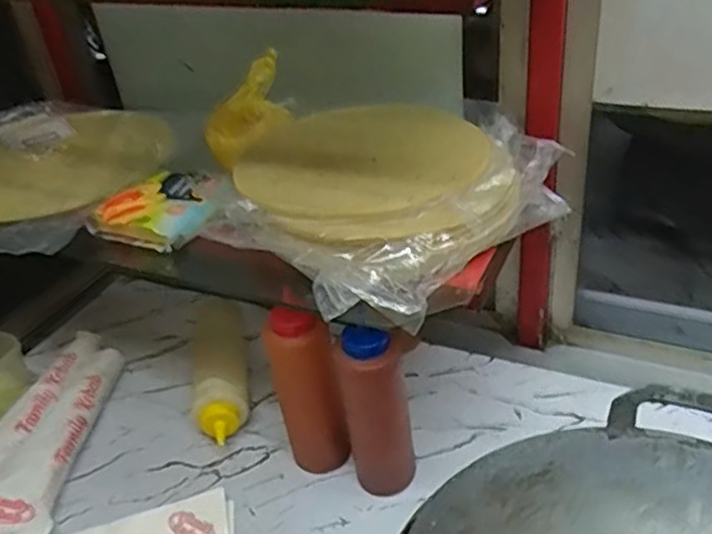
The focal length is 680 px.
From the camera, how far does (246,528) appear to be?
0.646m

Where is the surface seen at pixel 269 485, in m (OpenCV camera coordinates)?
(-0.087, 0.219, 0.684)

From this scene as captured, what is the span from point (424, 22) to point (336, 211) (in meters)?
0.337

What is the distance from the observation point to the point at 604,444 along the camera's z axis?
0.498 metres

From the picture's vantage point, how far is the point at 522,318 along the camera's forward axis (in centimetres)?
79.5

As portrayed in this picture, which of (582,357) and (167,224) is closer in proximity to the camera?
(167,224)

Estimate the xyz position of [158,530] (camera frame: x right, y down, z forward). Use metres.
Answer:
(-0.188, 0.250, 0.653)

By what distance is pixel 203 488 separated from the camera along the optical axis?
0.693 meters

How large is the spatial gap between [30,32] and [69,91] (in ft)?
0.500

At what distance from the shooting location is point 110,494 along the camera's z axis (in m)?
0.701

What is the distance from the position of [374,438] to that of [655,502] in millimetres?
251

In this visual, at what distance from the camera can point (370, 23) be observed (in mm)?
716

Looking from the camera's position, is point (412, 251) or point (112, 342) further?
point (112, 342)

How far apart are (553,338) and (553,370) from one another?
4.4 centimetres

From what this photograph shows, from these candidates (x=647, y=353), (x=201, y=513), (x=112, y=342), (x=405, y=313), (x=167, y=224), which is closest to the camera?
(x=405, y=313)

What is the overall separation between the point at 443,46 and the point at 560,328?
1.156 ft

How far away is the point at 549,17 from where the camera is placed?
1.940 ft

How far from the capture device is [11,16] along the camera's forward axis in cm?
80.6

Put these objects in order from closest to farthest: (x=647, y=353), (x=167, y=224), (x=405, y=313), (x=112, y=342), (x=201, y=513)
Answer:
(x=405, y=313) → (x=167, y=224) → (x=201, y=513) → (x=647, y=353) → (x=112, y=342)

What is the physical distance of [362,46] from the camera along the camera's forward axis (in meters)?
0.733

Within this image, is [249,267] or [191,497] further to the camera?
[191,497]

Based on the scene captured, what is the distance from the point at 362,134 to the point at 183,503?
399 mm

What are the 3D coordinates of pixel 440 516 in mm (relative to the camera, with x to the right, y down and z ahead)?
(59, 173, 470)
